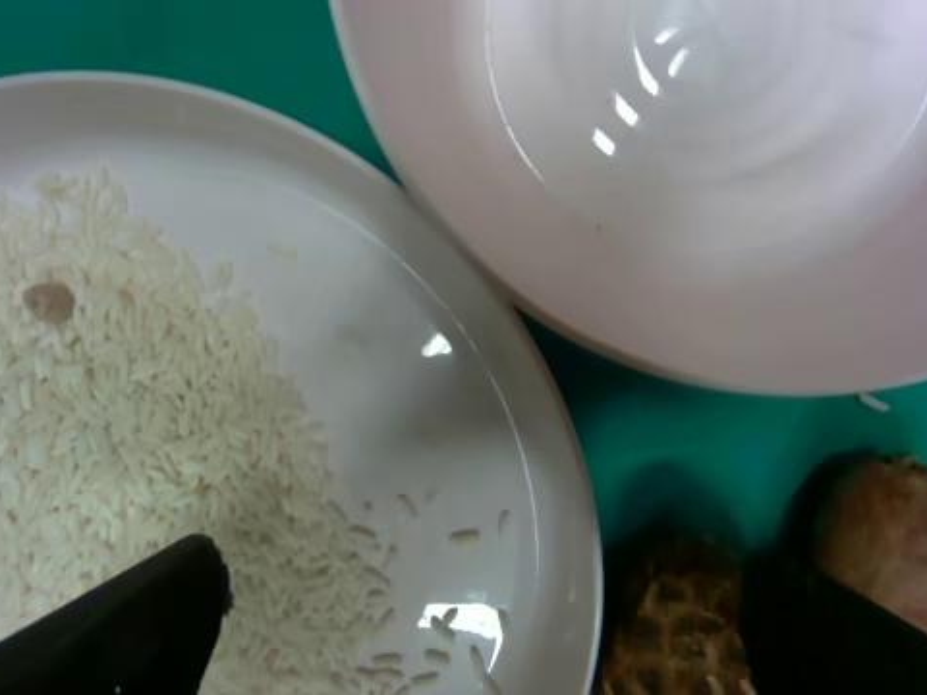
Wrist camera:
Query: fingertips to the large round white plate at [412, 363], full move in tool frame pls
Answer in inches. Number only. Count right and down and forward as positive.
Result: -0.6, -0.5, 1.7
